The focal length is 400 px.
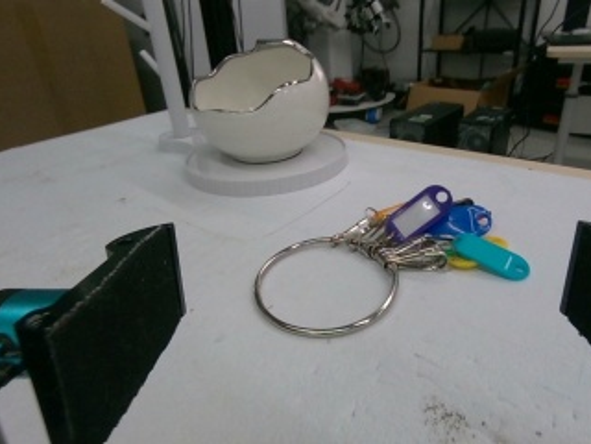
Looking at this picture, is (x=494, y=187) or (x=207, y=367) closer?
(x=207, y=367)

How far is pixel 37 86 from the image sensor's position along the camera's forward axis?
135.7 centimetres

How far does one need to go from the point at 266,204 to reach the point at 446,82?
9.049 ft

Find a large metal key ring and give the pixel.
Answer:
(324, 283)

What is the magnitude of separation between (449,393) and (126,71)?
1.660 metres

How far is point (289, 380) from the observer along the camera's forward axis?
0.588 ft

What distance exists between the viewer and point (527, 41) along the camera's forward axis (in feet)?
8.668

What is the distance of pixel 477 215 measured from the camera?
24.9cm

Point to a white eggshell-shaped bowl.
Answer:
(257,102)

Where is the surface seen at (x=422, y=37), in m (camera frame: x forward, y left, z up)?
(3.077, -0.999, 1.449)

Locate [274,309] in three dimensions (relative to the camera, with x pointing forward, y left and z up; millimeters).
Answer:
(223, 11, -48)

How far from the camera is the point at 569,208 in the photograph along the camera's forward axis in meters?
0.287

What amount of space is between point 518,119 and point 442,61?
2.904 ft

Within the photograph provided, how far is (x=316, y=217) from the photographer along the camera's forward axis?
0.314m

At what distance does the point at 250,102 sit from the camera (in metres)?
0.440

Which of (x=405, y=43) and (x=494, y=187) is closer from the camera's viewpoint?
(x=494, y=187)

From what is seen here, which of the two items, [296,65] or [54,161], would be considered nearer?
[296,65]

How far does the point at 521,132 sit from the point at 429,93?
2.080 ft

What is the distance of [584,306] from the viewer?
0.083 metres
